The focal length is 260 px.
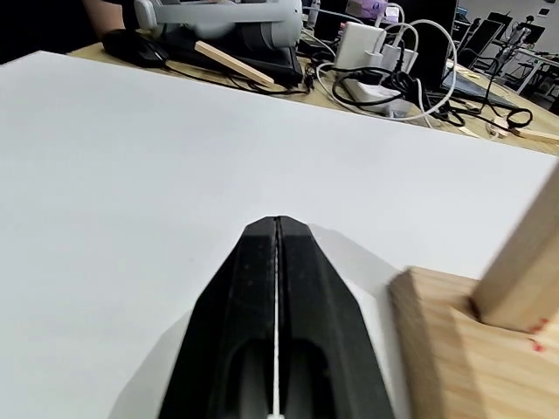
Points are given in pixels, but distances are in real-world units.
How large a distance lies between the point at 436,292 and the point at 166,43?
0.530m

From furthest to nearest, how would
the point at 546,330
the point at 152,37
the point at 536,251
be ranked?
1. the point at 152,37
2. the point at 546,330
3. the point at 536,251

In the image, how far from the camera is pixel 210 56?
1.402ft

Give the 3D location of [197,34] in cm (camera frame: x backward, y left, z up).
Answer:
(-46.4, 13.9, 31.7)

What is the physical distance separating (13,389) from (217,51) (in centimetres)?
46.7

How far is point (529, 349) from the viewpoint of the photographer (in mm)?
128

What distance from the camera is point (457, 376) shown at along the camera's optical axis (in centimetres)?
11.3

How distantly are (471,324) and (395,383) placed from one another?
0.049m

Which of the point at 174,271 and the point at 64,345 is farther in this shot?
the point at 174,271

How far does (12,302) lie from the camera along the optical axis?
0.129m

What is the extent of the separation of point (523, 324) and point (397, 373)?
0.067 m

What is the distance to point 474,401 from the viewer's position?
0.107 metres

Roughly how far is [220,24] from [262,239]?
20.30 inches

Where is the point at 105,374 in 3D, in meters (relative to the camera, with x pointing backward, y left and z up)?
(-0.115, 0.075, -0.069)

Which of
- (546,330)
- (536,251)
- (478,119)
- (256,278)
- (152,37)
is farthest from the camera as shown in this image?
(478,119)

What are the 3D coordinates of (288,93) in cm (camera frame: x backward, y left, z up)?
(-47.9, -2.0, 22.1)

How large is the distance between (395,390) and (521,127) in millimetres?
777

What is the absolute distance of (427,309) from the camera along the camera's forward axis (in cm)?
13.8

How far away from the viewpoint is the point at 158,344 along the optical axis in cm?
12.8

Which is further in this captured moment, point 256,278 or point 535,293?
point 535,293

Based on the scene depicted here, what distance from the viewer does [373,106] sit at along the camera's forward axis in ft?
1.560

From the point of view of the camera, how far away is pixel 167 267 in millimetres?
159

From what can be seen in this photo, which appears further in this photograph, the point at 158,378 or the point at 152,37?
the point at 152,37
